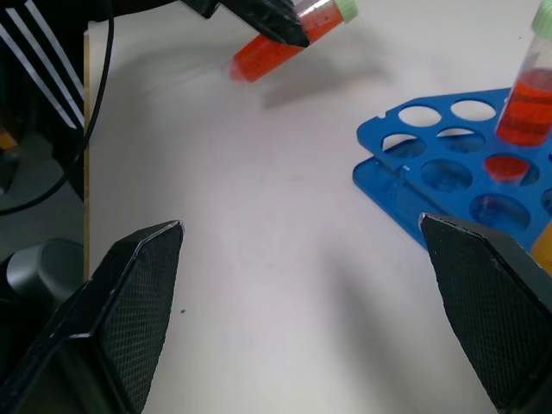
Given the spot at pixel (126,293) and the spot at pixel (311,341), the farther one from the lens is the spot at pixel (311,341).
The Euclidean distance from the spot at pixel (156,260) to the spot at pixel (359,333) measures 15.0 cm.
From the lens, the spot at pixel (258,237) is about 24.8 cm away.
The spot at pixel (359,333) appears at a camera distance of 19.4 cm.
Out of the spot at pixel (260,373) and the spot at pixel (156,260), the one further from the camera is the spot at pixel (260,373).
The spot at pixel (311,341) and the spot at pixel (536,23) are 20.5 cm apart.
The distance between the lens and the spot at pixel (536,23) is 17.3 cm.
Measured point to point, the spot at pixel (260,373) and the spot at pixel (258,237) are 9.2 cm apart.
